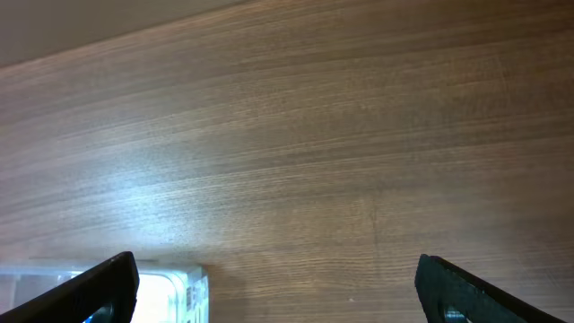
> Camera distance of the surface at [28, 271], in inches?
15.7 in.
> Let me know the depth of the surface at [372, 238]. Measure in inches.
Maybe 13.1 in.
> So is the surface at [437, 274] further from the camera than 6.9 in, would you say?
nope
> What's the range from the camera to the surface at [105, 266], in inches?
Close to 3.1 in.
